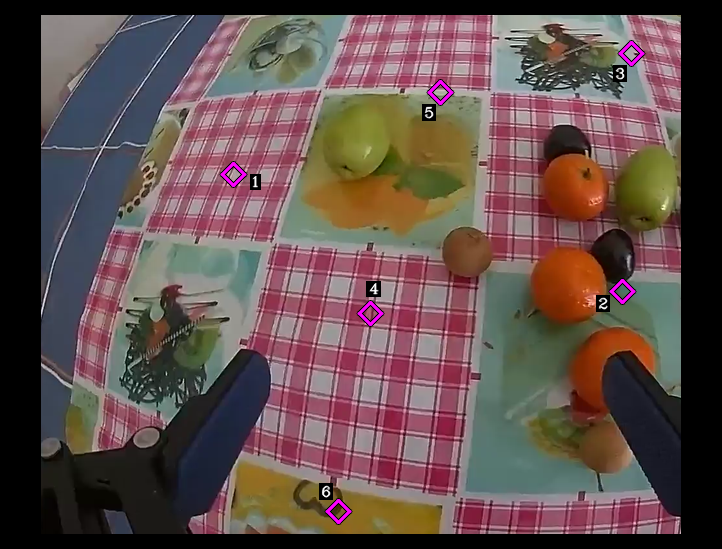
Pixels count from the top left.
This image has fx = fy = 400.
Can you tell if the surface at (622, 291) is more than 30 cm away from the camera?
no
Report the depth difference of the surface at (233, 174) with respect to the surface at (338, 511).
9.0 cm
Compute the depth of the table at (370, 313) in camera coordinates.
20.6 cm
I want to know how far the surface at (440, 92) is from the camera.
24.4 cm
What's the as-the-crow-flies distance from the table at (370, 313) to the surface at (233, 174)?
14.3 cm
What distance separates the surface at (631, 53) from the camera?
21.7 cm
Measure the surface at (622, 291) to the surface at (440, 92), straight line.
17.4 cm
